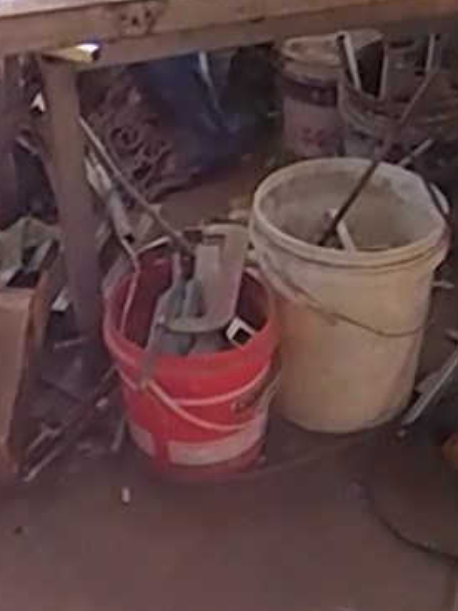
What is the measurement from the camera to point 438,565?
1.34 meters

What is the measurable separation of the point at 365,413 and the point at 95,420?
43.1 cm

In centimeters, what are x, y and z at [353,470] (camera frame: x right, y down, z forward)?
(19.4, 25.7, 150.5)

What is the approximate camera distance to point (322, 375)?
4.868 feet

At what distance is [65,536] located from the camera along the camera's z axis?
1.40 meters

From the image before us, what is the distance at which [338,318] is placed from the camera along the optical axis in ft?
4.67

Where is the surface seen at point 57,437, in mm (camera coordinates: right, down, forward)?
(-259, 199, 1466)

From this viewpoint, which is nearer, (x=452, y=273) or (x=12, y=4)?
(x=12, y=4)

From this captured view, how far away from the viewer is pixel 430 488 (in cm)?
146.1

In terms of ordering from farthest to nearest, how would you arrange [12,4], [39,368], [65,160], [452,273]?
[452,273] → [39,368] → [65,160] → [12,4]

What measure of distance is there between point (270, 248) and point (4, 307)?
0.47 meters

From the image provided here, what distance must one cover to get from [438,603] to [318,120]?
3.478ft

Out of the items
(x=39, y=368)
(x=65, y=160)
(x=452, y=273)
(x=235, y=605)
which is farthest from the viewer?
(x=452, y=273)

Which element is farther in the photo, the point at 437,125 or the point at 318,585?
the point at 437,125

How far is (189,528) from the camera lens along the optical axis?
1.43m

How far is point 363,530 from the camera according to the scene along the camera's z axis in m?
1.41

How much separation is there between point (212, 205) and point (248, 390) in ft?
2.53

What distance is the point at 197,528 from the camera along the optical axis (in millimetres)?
1432

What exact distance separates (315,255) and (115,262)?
37.4cm

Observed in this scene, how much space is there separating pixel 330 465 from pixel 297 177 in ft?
1.53

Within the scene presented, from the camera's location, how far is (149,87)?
7.444 ft

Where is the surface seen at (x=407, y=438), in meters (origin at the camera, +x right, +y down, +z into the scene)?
(0.286, 0.214, 1.556)

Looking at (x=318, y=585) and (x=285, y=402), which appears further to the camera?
(x=285, y=402)
